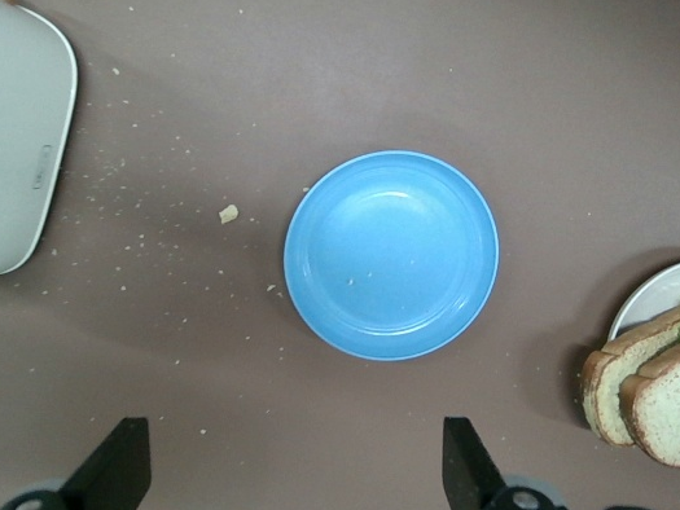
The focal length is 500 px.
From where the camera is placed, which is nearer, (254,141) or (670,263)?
(254,141)

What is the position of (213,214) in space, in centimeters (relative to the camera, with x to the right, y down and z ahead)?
(-11.8, -3.8, 46.3)

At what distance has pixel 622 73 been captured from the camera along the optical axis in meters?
0.464

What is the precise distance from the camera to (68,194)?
44.8 cm

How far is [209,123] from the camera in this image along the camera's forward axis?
1.458 ft

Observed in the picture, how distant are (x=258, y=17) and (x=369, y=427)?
0.412 meters

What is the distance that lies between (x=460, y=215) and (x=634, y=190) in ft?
0.584

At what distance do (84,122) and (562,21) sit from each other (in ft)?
1.440

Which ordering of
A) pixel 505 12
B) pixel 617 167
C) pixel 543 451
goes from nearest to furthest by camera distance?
pixel 505 12 < pixel 617 167 < pixel 543 451

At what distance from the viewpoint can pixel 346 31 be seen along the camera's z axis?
0.436 metres

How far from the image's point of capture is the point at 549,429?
0.545 metres

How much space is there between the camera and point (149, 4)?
41.7 centimetres

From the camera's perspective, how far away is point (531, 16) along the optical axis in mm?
446

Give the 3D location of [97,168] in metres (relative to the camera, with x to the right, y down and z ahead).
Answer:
(-0.219, -0.078, 0.445)

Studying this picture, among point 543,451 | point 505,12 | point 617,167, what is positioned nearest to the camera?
point 505,12

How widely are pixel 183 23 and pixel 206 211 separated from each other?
0.541 feet

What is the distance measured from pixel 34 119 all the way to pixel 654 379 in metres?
0.551

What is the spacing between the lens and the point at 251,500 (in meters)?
0.537

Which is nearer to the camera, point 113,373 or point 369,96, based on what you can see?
point 369,96

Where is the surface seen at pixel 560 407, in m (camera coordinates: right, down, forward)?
(0.233, 0.161, 0.540)

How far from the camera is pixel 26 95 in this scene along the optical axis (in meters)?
0.348

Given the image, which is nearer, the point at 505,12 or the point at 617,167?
the point at 505,12

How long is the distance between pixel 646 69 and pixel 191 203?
0.442m
